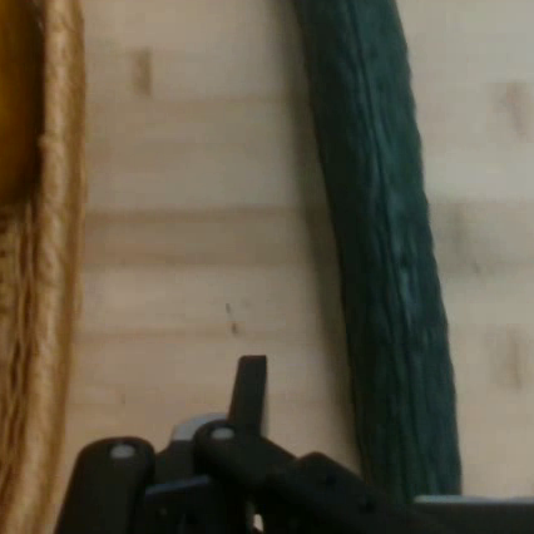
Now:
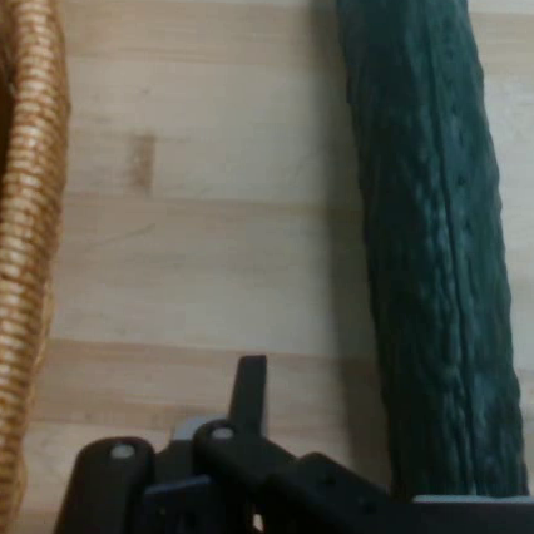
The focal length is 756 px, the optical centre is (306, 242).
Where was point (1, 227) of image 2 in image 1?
[47, 102]
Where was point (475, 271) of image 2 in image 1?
[389, 120]
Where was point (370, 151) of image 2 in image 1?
[310, 42]
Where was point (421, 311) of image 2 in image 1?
[352, 153]
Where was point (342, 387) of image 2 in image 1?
[307, 225]
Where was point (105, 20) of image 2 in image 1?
out of view
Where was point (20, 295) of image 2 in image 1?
[65, 147]
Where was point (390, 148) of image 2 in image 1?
[323, 37]
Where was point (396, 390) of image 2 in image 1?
[339, 213]
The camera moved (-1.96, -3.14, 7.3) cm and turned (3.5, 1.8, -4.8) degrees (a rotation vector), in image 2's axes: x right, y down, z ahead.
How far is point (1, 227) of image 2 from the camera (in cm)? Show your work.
In image 1: (47, 102)
Lens distortion: small
Corrected for the turn = (47, 102) rotated by (-3.5, -1.8, 4.8) degrees = (34, 126)
Shift in y = 126 − 227 = -101 px
Pixels from centre = 126 − 242 = -116 px
Depth = (focal length × move down − pixels from centre × move ahead) ÷ shift = (756 × (-3.14) − (-116) × 7.3) ÷ (-101) = (-2373.84 − (-846.8)) ÷ (-101) = -1527.04 ÷ (-101) = 15.1 cm
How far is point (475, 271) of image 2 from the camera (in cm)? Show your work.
In image 1: (389, 120)
Lens distortion: small
Corrected for the turn = (389, 120) rotated by (-3.5, -1.8, 4.8) degrees = (372, 174)
Shift in x = 372 − 475 = -103 px
Pixels from centre = 372 − 306 = 66 px
Depth = (focal length × move right − pixels from centre × move ahead) ÷ shift = (756 × (-1.96) − 66 × 7.3) ÷ (-103) = (-1481.76 − 481.8) ÷ (-103) = -1963.56 ÷ (-103) = 19.1 cm
